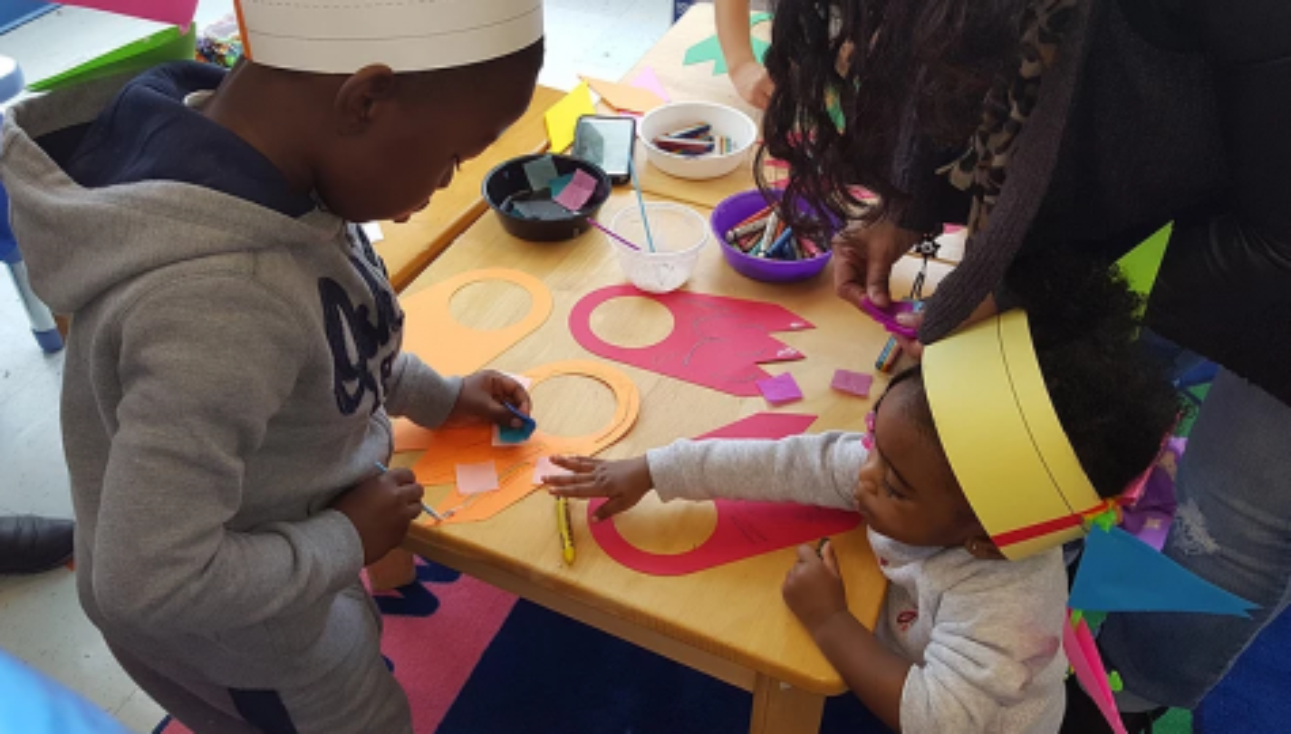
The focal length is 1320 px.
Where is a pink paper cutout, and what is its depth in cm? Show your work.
Position in the image: (735, 517)
Endpoints: (618, 561), (852, 512)
Size in pixels = sqrt((852 - 618)^2 + (561 - 512)^2) = 239 px
Actual size: about 21.5 cm
Depth = focal length * actual size / size in pixels = 1320 * 21.5 / 239 = 118.7 cm
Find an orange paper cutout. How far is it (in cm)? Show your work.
Position in the image: (512, 455)
Endpoints: (422, 482), (637, 392)
Size in pixels = sqrt((637 - 422)^2 + (482 - 392)^2) = 233 px
Actual size: about 21.9 cm
Depth = focal length * actual size / size in pixels = 1320 * 21.9 / 233 = 124.1 cm
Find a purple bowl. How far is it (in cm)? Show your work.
Position in the image: (759, 265)
Endpoints: (718, 205), (805, 278)
Size in pixels = sqrt((805 - 718)^2 + (278 - 205)^2) = 114 px
Actual size: about 13.2 cm
Depth = focal length * actual size / size in pixels = 1320 * 13.2 / 114 = 152.8 cm
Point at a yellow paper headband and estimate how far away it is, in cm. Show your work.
Position in the image: (1006, 436)
Endpoints: (966, 330), (1050, 547)
Size in pixels = sqrt((1050 - 966)^2 + (547 - 330)^2) = 233 px
Actual size: about 18.5 cm
Depth = focal length * actual size / size in pixels = 1320 * 18.5 / 233 = 104.8 cm
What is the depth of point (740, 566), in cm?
114.8
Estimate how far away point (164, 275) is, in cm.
91.6
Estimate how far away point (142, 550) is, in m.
0.93
